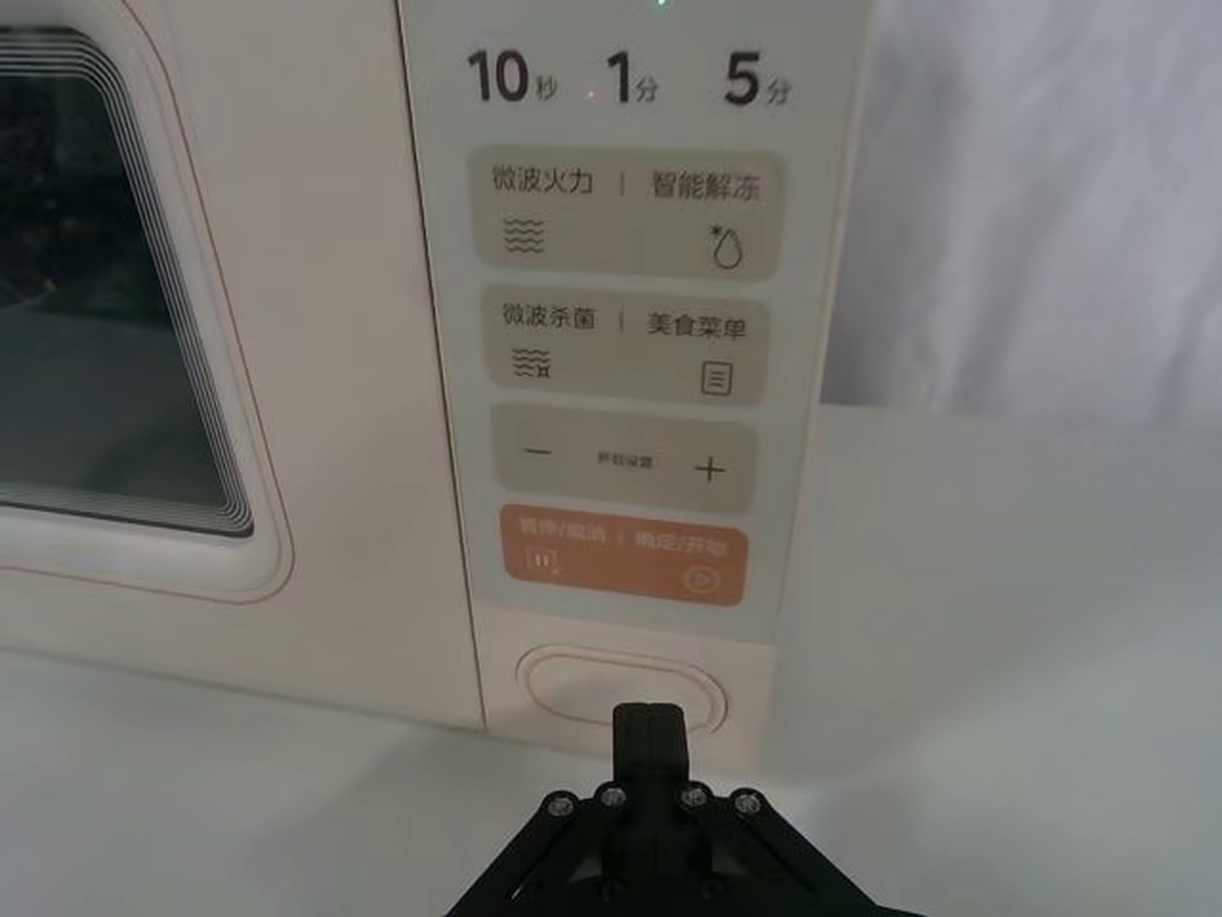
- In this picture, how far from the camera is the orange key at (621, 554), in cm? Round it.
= 18
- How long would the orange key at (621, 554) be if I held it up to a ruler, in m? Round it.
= 0.06
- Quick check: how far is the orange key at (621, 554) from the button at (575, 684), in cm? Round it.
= 5
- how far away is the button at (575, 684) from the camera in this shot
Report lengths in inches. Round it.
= 8
